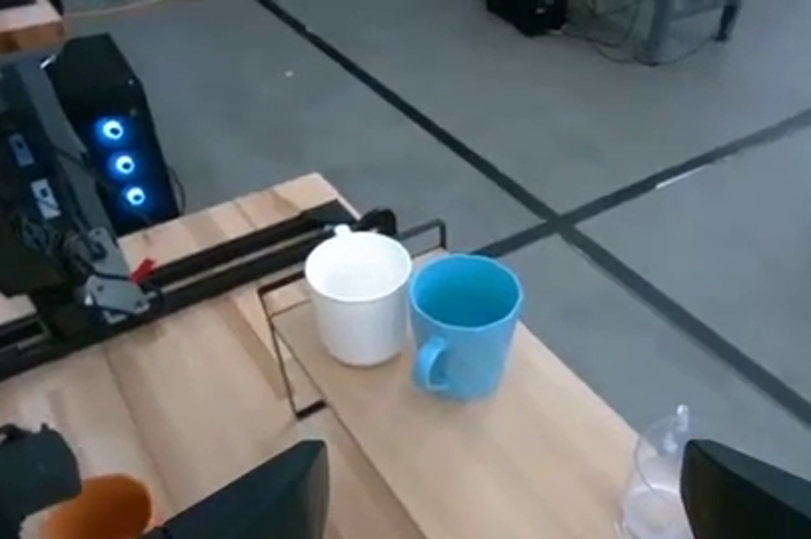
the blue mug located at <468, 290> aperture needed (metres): 0.076
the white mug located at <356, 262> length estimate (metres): 0.113
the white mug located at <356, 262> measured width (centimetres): 7.4
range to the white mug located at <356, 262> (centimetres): 55.0
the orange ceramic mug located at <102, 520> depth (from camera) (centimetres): 57.5
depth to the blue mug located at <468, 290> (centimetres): 55.0
